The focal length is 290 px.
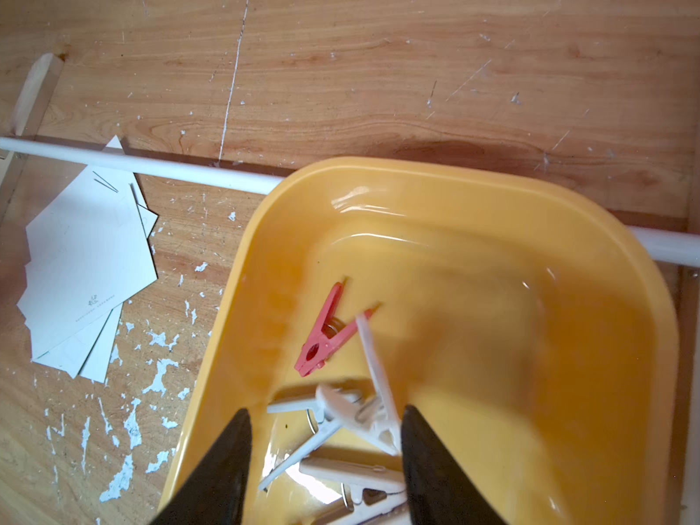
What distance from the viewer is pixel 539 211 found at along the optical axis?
12.2 centimetres

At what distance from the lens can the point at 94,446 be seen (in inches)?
8.52

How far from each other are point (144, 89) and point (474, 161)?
317 mm

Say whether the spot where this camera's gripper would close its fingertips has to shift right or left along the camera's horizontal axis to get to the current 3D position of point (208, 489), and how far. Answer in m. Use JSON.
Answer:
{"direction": "left", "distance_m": 0.025}

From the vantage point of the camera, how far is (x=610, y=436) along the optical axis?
0.11 m

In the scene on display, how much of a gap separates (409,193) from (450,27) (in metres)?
0.15

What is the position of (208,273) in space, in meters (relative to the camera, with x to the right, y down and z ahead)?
(-0.111, 0.008, 0.221)

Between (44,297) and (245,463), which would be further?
(44,297)

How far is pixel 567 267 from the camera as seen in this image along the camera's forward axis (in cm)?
13.6

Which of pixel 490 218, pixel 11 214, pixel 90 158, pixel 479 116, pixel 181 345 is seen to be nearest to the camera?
pixel 490 218

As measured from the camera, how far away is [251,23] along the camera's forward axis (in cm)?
25.9

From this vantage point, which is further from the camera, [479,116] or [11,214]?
[11,214]

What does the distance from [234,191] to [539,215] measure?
20.3 centimetres

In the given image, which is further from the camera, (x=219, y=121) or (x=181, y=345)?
(x=219, y=121)

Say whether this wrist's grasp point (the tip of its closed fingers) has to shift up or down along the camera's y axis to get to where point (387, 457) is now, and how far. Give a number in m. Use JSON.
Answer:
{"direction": "down", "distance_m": 0.053}

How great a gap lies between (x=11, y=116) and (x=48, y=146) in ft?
0.45

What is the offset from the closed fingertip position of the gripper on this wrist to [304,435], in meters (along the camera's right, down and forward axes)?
(-0.022, 0.050, 0.084)

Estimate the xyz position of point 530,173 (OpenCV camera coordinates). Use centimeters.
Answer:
(10.6, -4.9, 18.2)

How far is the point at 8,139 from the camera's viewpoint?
287mm

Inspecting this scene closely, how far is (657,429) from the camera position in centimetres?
9.5

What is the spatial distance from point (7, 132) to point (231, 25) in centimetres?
28.1

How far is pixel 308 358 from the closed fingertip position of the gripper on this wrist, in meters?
0.09

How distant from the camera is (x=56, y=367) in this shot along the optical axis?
0.782 ft

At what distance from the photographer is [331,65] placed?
0.23m

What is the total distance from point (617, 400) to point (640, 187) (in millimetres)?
117

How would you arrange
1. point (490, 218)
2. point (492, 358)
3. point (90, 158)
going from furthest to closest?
point (90, 158), point (492, 358), point (490, 218)

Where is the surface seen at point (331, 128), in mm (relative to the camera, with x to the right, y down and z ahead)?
(-15, -95, 220)
